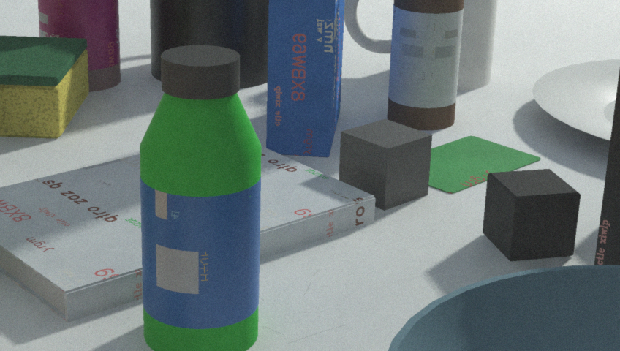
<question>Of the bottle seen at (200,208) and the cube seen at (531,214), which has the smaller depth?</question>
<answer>Of the bottle seen at (200,208) and the cube seen at (531,214), the camera is closer to the bottle.</answer>
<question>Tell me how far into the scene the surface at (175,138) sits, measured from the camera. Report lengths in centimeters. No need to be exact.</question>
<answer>The surface at (175,138) appears at a camera distance of 44 cm.</answer>
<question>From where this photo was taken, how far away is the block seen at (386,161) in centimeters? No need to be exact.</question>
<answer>Along the camera's viewing axis, the block seen at (386,161) is 61 cm out.</answer>
